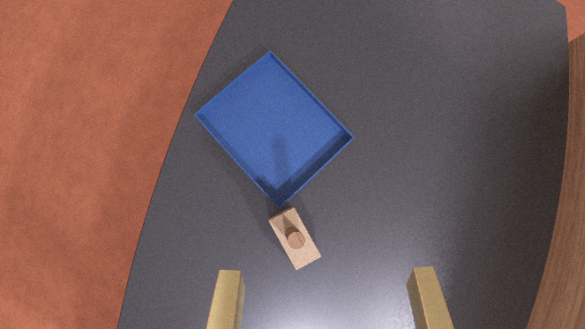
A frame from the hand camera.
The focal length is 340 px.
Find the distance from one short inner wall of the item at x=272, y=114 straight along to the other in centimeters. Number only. 14.9
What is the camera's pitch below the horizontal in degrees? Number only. 83
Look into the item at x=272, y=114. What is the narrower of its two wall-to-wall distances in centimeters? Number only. 12.1
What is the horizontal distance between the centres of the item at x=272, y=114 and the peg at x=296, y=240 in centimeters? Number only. 12.6
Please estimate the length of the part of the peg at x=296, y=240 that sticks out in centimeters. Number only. 6.7
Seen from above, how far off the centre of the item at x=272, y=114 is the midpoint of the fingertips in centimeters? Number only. 12.1
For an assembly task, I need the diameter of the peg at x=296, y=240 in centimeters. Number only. 1.6
